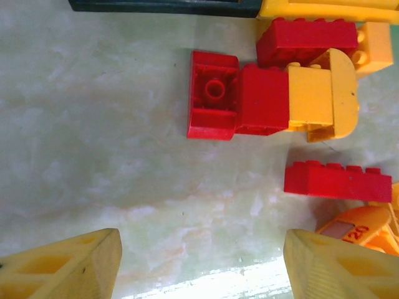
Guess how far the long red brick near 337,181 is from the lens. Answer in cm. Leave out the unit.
16.0
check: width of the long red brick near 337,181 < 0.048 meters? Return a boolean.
true
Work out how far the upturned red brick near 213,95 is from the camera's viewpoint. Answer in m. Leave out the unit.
0.166
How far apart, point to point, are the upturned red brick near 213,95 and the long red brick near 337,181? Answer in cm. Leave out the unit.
10.0
